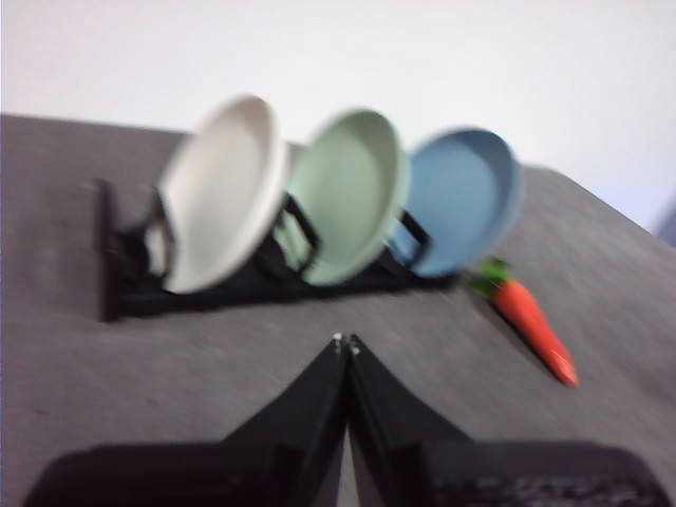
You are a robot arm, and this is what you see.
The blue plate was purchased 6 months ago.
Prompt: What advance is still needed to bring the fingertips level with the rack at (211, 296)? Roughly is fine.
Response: 30 cm

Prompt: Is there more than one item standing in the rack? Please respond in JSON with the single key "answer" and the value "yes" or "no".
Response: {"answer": "yes"}

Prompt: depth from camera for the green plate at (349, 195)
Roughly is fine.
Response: 52 cm

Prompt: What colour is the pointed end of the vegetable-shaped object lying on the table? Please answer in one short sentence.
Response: The pointed end is orange-red.

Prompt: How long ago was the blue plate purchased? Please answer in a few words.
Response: 6 months ago

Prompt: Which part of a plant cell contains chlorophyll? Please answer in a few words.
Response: The chloroplasts

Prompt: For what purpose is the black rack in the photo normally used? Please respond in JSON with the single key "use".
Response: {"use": "holding plates or dishes upright"}

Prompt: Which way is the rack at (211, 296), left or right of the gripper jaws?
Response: left

